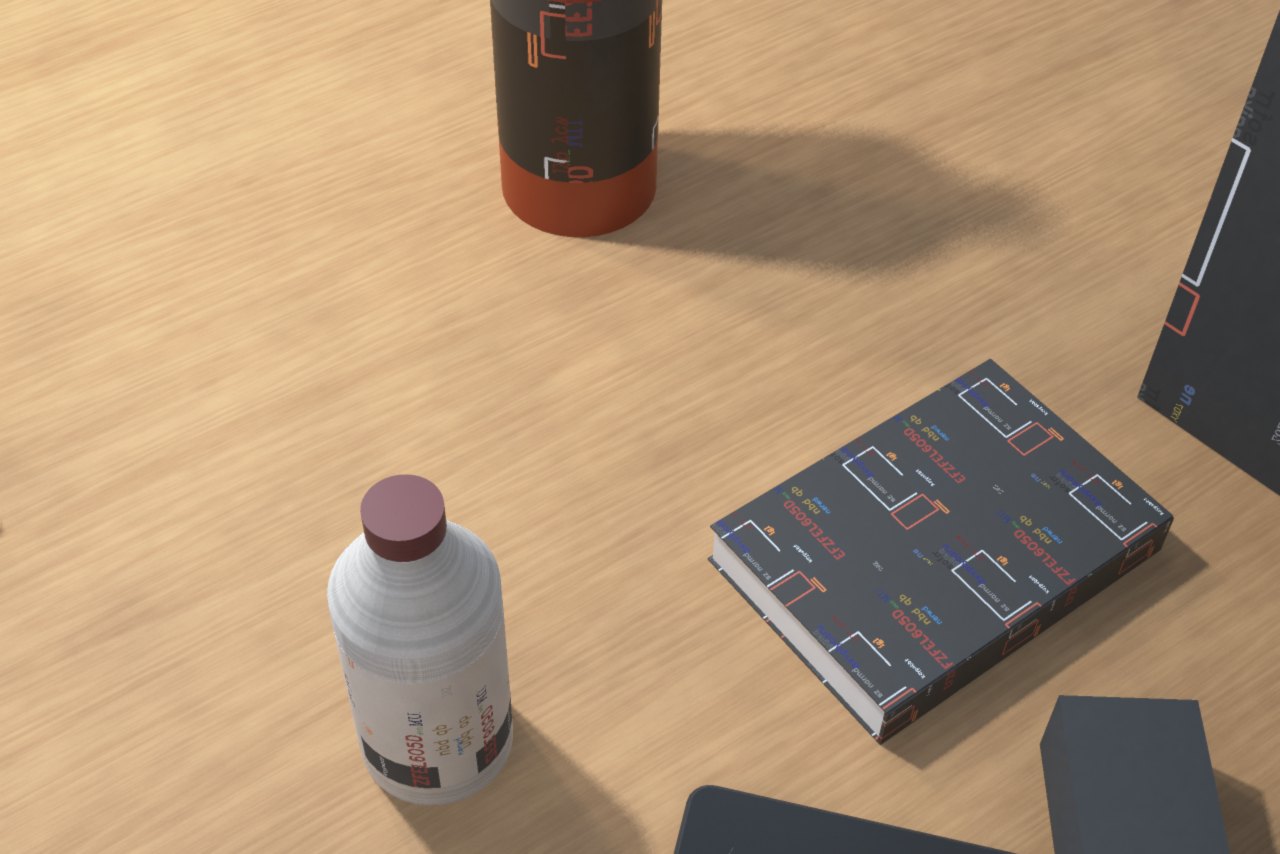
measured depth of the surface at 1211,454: 83.9cm
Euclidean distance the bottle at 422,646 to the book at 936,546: 26.1cm
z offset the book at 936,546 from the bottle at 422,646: 14.6cm
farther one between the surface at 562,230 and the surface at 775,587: the surface at 562,230
